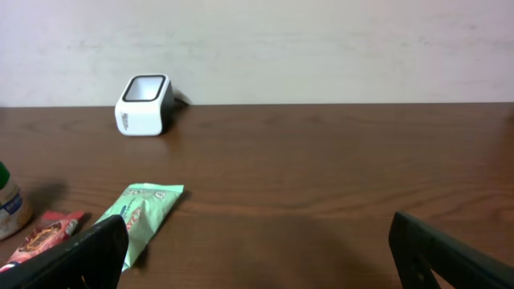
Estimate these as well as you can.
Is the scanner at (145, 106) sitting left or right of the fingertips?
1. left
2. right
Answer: 1.
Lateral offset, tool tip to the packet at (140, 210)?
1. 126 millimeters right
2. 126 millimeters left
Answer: 2.
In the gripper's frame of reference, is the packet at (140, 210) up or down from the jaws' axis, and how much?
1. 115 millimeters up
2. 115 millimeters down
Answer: 2.
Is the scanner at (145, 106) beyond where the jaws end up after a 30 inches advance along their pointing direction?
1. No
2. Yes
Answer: 1.
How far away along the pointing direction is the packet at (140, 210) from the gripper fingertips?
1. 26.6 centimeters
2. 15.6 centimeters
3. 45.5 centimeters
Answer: 2.
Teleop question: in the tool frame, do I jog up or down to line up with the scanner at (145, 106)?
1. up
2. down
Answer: 2.
